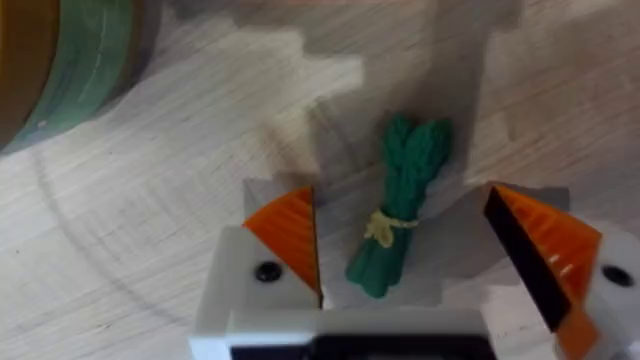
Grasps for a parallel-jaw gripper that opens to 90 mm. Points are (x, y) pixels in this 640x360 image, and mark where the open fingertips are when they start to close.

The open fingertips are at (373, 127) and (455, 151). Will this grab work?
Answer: No

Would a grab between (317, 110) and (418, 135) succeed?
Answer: No

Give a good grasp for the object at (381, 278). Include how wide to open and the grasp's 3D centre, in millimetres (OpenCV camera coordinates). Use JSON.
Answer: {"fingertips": [[355, 194], [434, 211]], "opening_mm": 44, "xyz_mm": [42, 10, 195]}

